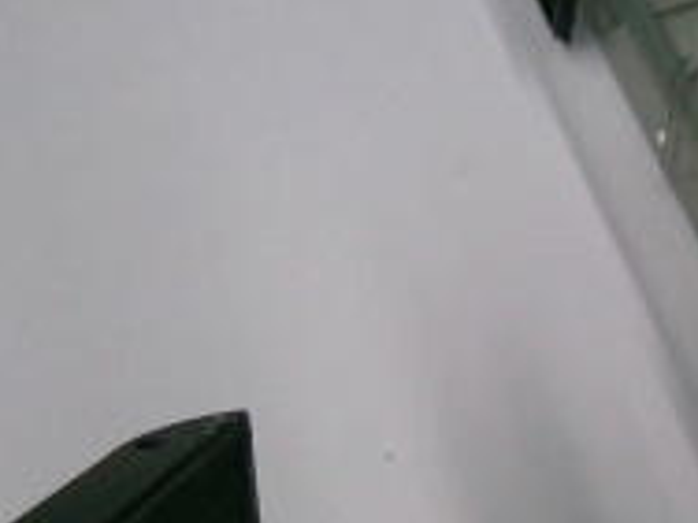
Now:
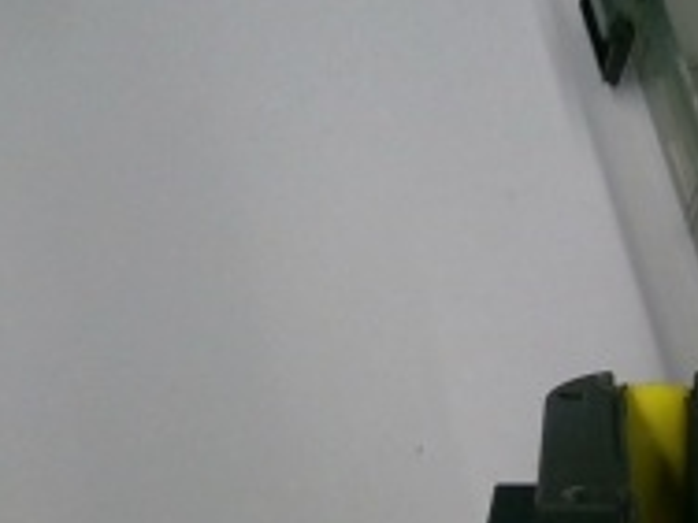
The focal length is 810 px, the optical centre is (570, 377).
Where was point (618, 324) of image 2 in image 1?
[602, 289]
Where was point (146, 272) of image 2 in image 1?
[67, 295]
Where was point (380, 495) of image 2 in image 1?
[348, 512]
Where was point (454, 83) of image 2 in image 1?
[394, 62]
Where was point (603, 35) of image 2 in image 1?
out of view
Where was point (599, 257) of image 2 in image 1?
[572, 222]
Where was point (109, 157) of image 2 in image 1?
[22, 179]
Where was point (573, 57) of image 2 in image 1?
[520, 21]
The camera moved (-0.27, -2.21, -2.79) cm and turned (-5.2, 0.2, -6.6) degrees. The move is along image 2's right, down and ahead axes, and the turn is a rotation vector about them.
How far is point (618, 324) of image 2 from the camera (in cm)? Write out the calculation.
In image 1: (602, 289)
Lens distortion: small
Corrected for the turn = (602, 289) rotated by (5.2, -0.2, 6.6) degrees = (614, 218)
Disparity in y = 218 − 324 = -106 px
Pixels from centre = 218 − 377 = -159 px
Depth = (focal length × move down − pixels from centre × move ahead) / disparity = (810 × (-2.21) − (-159) × (-2.79)) / (-106) = (-1790.1 − 443.61) / (-106) = -2233.71 / (-106) = 21.1 cm
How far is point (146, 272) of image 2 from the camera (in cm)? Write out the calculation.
In image 1: (67, 295)
Lens distortion: small
Corrected for the turn = (67, 295) rotated by (5.2, -0.2, 6.6) degrees = (72, 161)
Disparity in y = 161 − 272 = -111 px
Pixels from centre = 161 − 377 = -216 px
Depth = (focal length × move down − pixels from centre × move ahead) / disparity = (810 × (-2.21) − (-216) × (-2.79)) / (-111) = (-1790.1 − 602.64) / (-111) = -2392.74 / (-111) = 21.6 cm
